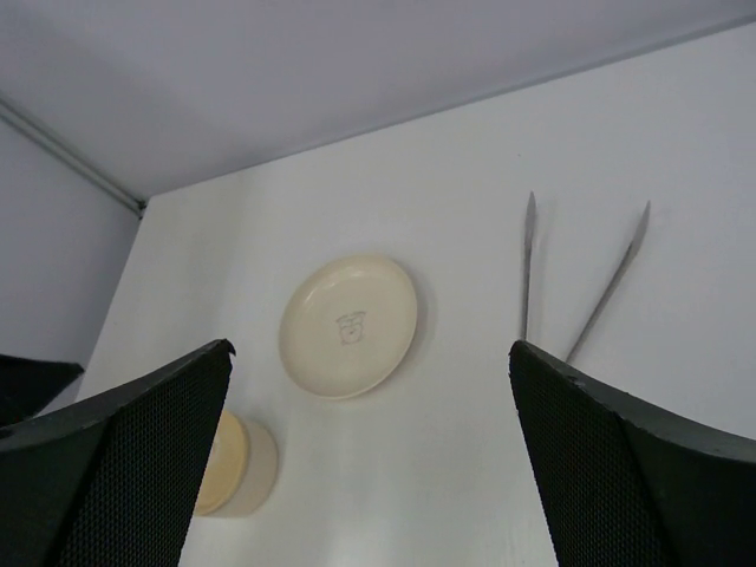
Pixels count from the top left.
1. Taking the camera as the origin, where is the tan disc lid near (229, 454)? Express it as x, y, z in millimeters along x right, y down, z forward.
-164, 184, 510
